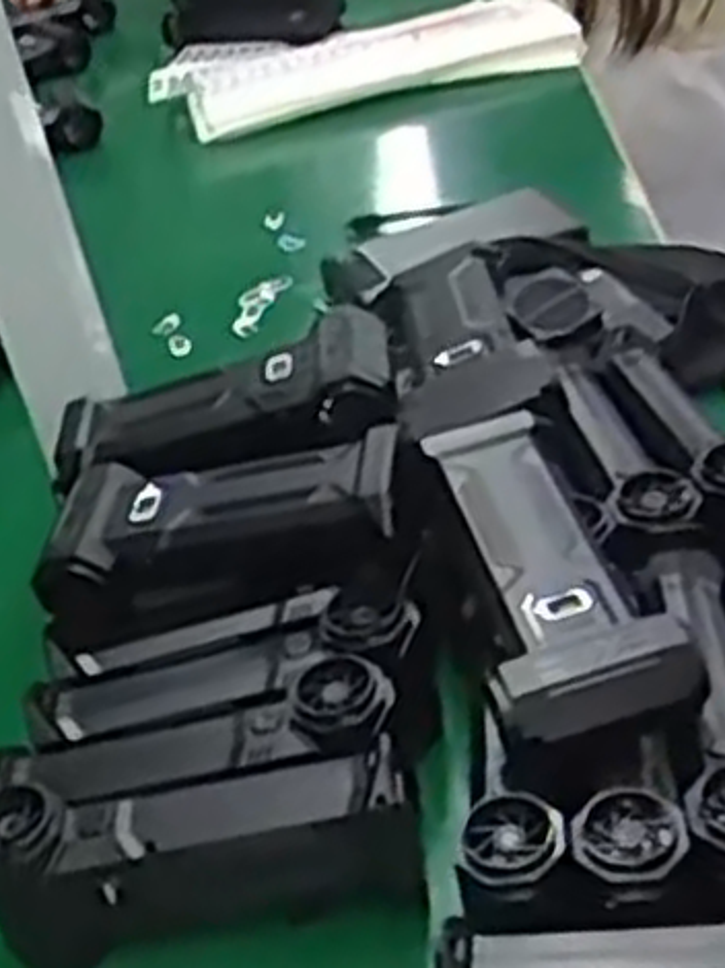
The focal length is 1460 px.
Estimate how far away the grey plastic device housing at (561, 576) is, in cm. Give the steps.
Edges: (515, 412), (609, 725)
Physical size ≈ 12.3 cm
Size in pixels = sqrt((609 - 515)^2 + (725 - 412)^2) = 327 px
Distance from the camera = focal length * physical size / size in pixels = 1460 * 12.3 / 327 = 54.9 cm
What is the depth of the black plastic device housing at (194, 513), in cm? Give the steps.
Edges: (42, 552), (393, 501)
Physical size ≈ 15.0 cm
Size in pixels = sqrt((393 - 42)^2 + (552 - 501)^2) = 355 px
Distance from the camera = focal length * physical size / size in pixels = 1460 * 15.0 / 355 = 61.7 cm
